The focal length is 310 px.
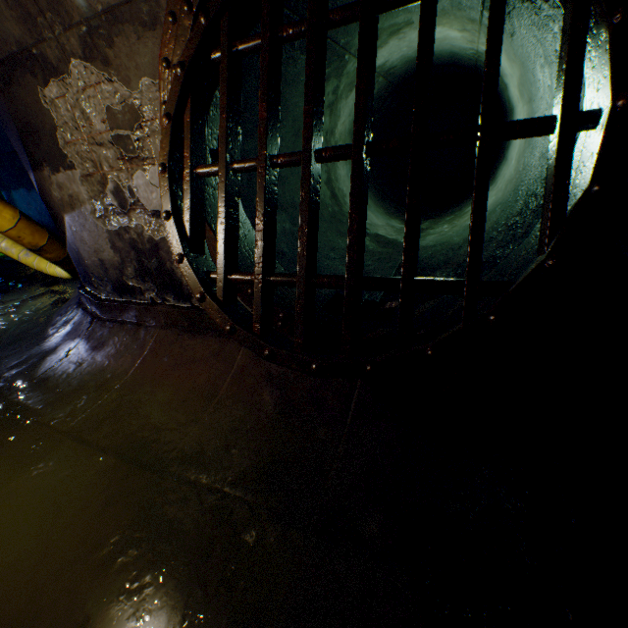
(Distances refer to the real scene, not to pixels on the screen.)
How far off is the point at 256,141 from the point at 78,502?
11.4 feet

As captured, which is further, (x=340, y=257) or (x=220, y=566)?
(x=340, y=257)

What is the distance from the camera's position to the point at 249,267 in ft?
9.27

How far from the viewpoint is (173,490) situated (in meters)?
2.34

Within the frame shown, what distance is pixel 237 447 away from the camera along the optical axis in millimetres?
2443

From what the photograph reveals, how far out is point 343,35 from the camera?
10.9ft

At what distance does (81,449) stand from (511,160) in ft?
20.1

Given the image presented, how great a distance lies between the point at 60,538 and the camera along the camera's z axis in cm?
212

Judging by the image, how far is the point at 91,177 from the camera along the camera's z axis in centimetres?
331

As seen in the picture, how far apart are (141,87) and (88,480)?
3.21m

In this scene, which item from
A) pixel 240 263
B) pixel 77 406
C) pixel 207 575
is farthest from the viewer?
pixel 77 406

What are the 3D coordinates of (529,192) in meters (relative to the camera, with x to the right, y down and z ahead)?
(1.90, -1.07, 2.77)

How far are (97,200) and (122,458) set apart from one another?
8.84 feet

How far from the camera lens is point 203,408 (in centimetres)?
284

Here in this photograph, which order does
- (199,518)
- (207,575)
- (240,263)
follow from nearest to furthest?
(207,575)
(199,518)
(240,263)

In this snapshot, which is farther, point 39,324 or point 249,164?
point 39,324

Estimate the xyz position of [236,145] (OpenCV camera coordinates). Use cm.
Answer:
(-51, -112, 209)

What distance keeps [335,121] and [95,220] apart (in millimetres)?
3597

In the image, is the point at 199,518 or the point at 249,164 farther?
the point at 199,518

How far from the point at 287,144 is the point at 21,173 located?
1007cm

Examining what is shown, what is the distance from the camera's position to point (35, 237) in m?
4.59

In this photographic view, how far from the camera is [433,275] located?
3322 mm

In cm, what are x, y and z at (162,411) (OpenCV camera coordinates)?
(-140, 90, 291)
